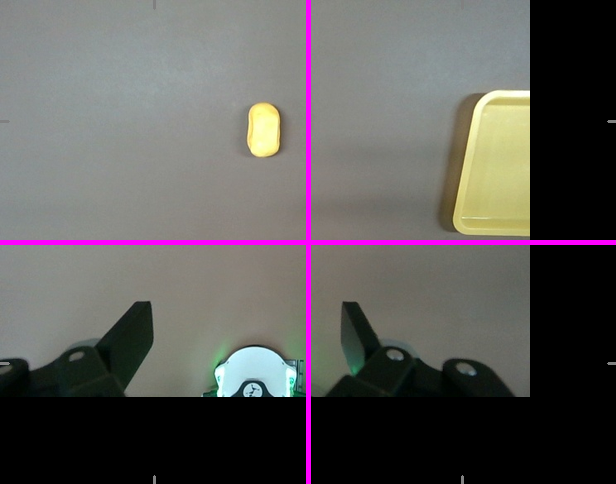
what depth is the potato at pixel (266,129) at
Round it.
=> Roughly 53 centimetres.
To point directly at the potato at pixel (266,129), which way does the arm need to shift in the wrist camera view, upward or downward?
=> Up.
